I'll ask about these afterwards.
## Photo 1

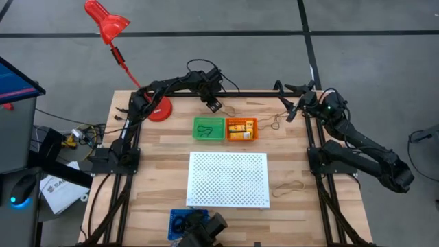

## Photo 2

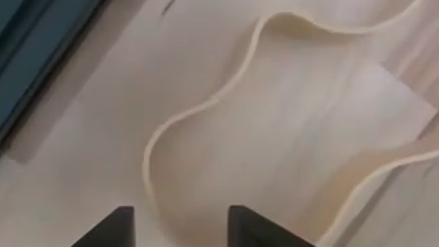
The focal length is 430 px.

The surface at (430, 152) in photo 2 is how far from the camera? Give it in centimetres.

The z-distance from the camera to the surface at (430, 152) in photo 2 is 13.1 cm.

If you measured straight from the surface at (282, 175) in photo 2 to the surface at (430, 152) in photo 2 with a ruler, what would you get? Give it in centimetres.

The surface at (430, 152) in photo 2 lies at a distance from the surface at (282, 175) in photo 2 of about 4.1 cm.

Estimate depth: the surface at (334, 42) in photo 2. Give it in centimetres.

Seen from the camera, the surface at (334, 42) in photo 2 lies at a depth of 13.0 cm.

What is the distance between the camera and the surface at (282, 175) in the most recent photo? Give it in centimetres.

The photo places the surface at (282, 175) in the most recent photo at a depth of 12.9 cm.

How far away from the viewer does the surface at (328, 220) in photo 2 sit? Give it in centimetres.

The surface at (328, 220) in photo 2 appears at a camera distance of 13.1 cm.

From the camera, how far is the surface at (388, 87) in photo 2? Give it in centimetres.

Judging by eye, the surface at (388, 87) in photo 2 is 13.4 cm from the camera.

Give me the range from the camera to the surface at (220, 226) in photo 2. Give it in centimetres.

The surface at (220, 226) in photo 2 lies at roughly 12.5 cm from the camera.

